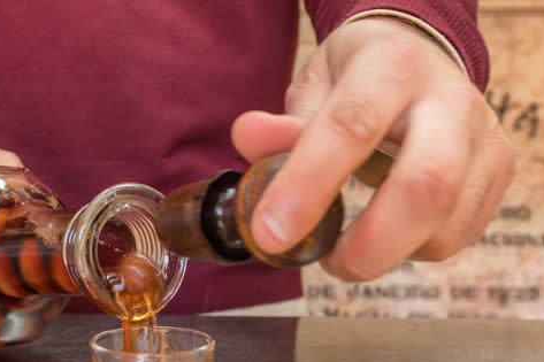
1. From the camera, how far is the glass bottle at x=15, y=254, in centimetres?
Depth: 64.4 cm.
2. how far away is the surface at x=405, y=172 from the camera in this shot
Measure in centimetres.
Close to 50.5 cm.
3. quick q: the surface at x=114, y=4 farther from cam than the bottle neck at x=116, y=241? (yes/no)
Yes.
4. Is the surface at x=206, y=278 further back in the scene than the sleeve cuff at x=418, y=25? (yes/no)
Yes.
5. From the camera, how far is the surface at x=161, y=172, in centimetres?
The depth is 88.0 cm.
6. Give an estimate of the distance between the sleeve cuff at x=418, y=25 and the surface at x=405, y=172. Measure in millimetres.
The distance is about 136 mm.
